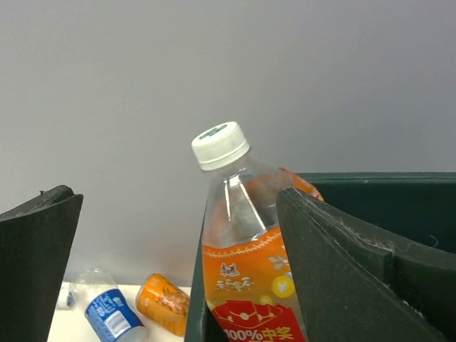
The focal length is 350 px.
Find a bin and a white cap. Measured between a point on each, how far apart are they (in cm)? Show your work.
Bin: pixel (451, 211), depth ≈ 24.7 cm
White cap: pixel (220, 145), depth ≈ 18.1 cm
Difference across the image ≈ 18.2 cm
Depth difference = 24.7 - 18.1 = 6.6 cm
Straight-line distance = sqrt(difference across the image^2 + depth difference^2) = sqrt(18.2^2 + 6.6^2) = 19.4 cm
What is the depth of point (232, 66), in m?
0.301
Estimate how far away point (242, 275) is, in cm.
17.1
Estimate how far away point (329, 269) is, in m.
0.099
